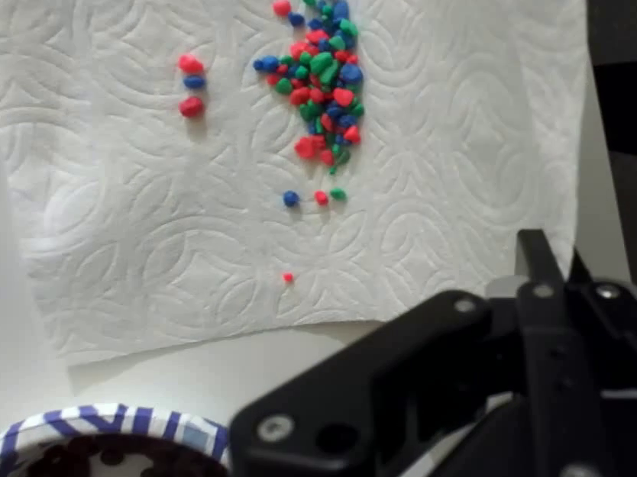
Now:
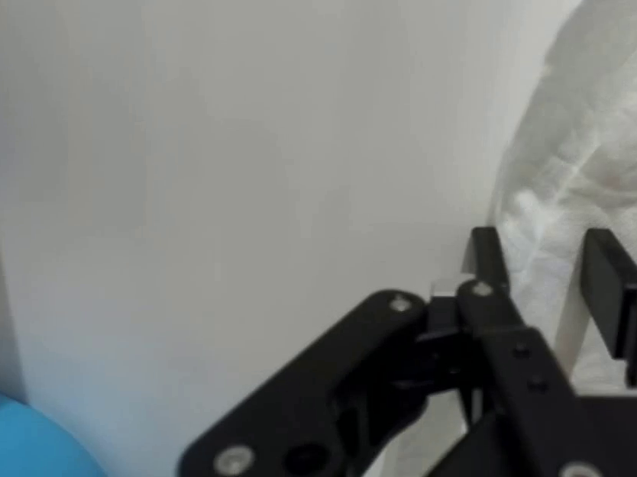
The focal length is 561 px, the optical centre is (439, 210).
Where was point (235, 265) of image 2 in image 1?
out of view
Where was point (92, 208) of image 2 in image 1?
out of view
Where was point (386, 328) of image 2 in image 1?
on the gripper
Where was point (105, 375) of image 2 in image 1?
out of view
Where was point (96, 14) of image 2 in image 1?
out of view
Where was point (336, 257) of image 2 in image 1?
out of view
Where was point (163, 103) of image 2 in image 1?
out of view
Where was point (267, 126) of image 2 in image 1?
out of view
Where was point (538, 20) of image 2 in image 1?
out of view
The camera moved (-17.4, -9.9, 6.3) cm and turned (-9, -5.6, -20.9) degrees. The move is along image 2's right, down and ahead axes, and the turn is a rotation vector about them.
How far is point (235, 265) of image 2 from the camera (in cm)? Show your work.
Match in image 1: out of view, so can't triangulate
Estimated depth ≈ 17.4 cm
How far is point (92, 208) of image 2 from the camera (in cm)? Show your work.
Match in image 1: out of view, so can't triangulate
Estimated depth ≈ 16.7 cm
